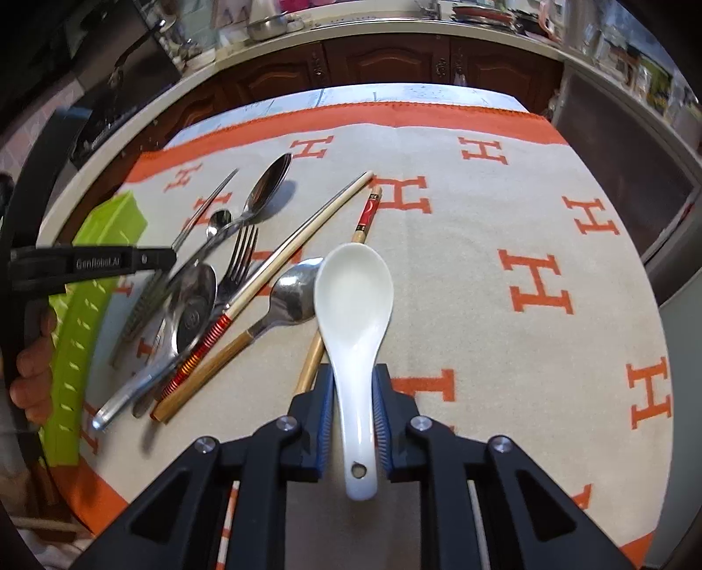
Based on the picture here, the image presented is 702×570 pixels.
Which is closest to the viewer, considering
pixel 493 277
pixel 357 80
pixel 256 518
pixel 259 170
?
pixel 256 518

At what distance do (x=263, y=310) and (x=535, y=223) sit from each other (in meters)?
0.200

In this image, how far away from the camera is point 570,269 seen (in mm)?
138

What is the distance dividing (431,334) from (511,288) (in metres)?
0.060

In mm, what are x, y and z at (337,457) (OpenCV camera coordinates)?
(-7, 75, 113)

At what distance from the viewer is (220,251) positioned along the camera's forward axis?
0.186 metres

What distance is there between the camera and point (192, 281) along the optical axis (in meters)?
0.153

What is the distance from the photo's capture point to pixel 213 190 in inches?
9.15

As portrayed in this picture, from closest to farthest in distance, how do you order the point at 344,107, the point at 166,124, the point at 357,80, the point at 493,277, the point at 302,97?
1. the point at 493,277
2. the point at 344,107
3. the point at 302,97
4. the point at 166,124
5. the point at 357,80

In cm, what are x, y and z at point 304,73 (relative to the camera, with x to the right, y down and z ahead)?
(-14.5, -69.8, 59.0)

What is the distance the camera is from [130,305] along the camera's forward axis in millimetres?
180

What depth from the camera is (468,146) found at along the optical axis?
8.33 inches

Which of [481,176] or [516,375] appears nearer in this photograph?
[516,375]

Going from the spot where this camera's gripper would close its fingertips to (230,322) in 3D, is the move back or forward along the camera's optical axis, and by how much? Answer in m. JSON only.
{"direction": "forward", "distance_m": 0.025}

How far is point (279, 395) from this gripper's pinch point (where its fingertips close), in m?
0.041

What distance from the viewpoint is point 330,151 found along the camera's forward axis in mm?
228

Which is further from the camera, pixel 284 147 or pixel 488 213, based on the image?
pixel 284 147

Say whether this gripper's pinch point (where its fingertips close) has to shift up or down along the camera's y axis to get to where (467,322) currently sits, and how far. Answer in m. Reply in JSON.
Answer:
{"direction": "up", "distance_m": 0.025}

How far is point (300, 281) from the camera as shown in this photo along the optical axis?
0.487ft

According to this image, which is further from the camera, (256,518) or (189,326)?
(189,326)

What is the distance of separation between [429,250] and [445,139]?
150 millimetres

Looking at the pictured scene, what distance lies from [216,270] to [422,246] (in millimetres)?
145

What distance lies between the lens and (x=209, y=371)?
0.138 metres

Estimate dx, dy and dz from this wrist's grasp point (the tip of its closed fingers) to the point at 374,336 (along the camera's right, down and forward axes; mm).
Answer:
(10, -19, 4)

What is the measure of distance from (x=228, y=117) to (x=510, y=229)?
0.494m

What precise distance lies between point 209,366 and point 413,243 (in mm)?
146

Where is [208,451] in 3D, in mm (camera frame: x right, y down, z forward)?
(-42, 44, 61)
